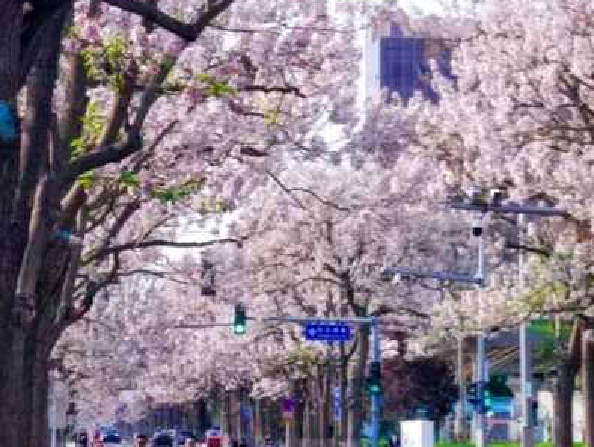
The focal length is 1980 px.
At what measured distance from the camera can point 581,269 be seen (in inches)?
1628

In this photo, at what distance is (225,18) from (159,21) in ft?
40.6

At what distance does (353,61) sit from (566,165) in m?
9.36

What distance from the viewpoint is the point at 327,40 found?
85.6 ft

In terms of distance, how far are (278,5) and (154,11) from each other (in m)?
15.1

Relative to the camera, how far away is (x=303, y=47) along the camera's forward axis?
23.2m

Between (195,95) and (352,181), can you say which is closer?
(195,95)

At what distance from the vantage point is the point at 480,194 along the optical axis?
43.5 m

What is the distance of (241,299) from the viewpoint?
73.1 m

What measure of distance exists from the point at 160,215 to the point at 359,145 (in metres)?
6.07

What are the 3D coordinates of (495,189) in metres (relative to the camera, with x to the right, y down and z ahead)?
(4.23, -0.72, 42.34)

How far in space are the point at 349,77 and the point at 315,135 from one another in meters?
2.93

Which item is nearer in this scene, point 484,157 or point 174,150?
point 174,150

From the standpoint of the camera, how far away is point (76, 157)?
70.5 feet

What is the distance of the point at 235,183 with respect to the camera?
31.9m

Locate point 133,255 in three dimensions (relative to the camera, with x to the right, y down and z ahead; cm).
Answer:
(-432, 86, 5229)

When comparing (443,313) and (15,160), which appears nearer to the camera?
(15,160)

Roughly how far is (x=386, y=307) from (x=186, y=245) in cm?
4652

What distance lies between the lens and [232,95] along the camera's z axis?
20328mm

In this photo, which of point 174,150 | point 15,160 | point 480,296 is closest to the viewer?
point 15,160

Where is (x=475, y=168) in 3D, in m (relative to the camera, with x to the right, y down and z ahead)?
(3.82, -1.18, 42.46)

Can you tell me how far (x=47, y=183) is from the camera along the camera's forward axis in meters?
20.5

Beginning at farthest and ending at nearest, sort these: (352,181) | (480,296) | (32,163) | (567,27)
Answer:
1. (352,181)
2. (480,296)
3. (567,27)
4. (32,163)
